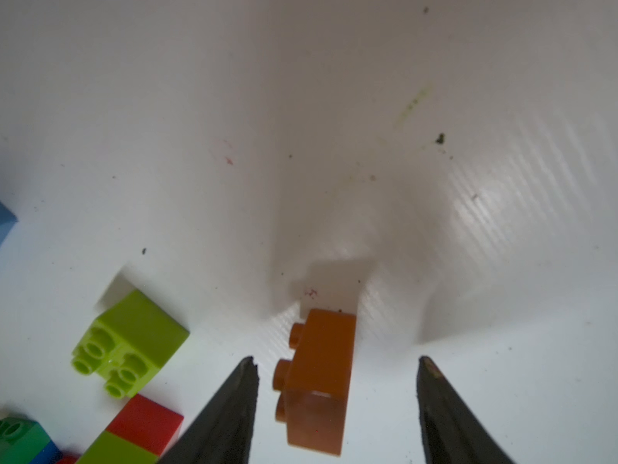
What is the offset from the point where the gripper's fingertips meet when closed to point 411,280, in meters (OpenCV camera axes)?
(0.029, -0.032, 0.001)

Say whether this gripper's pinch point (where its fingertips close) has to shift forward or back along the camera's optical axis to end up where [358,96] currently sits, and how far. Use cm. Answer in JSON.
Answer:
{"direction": "back", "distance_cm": 1.7}

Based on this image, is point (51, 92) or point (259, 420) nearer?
point (51, 92)

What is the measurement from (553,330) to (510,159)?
6.4 cm

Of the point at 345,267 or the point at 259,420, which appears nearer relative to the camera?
the point at 345,267

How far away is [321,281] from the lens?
0.106 metres

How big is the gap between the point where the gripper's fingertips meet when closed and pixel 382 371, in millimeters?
32

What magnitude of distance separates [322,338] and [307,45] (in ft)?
0.298

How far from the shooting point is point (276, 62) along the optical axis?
0.080 meters

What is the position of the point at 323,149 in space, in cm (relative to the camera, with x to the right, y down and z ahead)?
(0.5, -2.6, 8.6)

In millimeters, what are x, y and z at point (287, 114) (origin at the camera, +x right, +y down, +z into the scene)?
(-6, -35, 85)

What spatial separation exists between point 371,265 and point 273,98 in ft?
0.211

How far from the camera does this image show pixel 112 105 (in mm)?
98

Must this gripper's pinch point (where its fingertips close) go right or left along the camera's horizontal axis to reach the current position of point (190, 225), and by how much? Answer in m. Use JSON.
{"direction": "left", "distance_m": 0.057}

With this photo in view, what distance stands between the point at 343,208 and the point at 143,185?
7.8 centimetres

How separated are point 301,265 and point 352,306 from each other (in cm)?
2.6

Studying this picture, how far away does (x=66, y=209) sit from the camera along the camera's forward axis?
12.1cm

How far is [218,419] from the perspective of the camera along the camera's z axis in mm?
71

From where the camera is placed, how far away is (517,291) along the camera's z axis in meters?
0.087

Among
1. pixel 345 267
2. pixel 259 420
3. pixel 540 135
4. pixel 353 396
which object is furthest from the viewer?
pixel 259 420

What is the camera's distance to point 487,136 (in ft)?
0.237

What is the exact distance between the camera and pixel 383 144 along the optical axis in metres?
0.081

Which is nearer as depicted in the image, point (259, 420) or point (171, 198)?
point (171, 198)

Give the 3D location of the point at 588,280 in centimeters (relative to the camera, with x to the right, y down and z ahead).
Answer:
(9.4, 1.5, 7.8)

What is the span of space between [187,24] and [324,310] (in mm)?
104

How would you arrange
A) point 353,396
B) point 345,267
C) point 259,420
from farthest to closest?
point 259,420, point 353,396, point 345,267

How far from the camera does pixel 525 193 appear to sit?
0.245 ft
